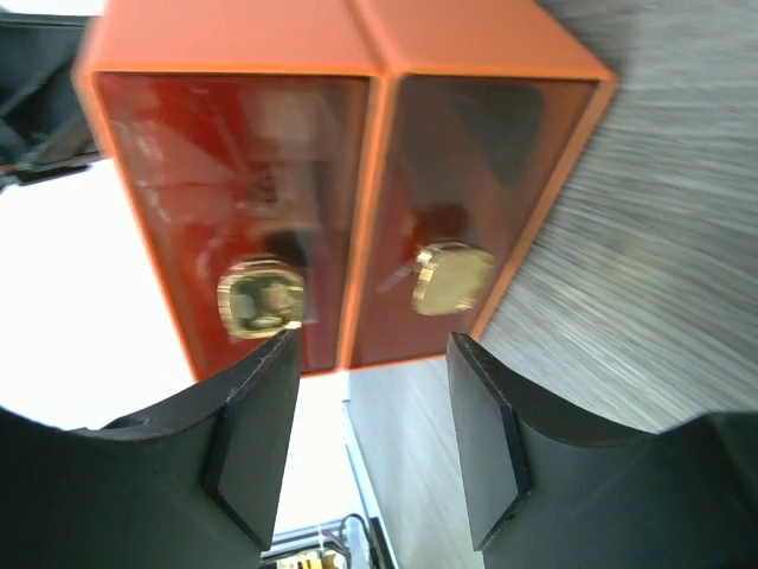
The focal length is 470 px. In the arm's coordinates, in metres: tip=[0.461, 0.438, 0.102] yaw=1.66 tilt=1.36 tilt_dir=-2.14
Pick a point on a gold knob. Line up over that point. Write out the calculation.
Gold knob: at (262, 291)
Where the gripper would land: (582, 321)
Error right in the image ≈ -0.023 m
Error up in the image ≈ 0.013 m
Image right, in the arm's axes = (cos(yaw), sin(yaw)) = (cos(1.66), sin(1.66)) = (-0.089, 0.996)
Image up, in the arm's axes = (-sin(yaw), cos(yaw)) = (-0.996, -0.089)
Move = error right · image right + error up · image up = -0.023 · (-0.089, 0.996) + 0.013 · (-0.996, -0.089) = (-0.011, -0.024) m
New position = tip + move = (0.461, 0.438) + (-0.011, -0.024) = (0.450, 0.414) m
Length of the move = √((-0.011)² + (-0.024)²) = 0.026 m
Already lined up (within 0.02 m)? 0.026 ≥ 0.02, so no
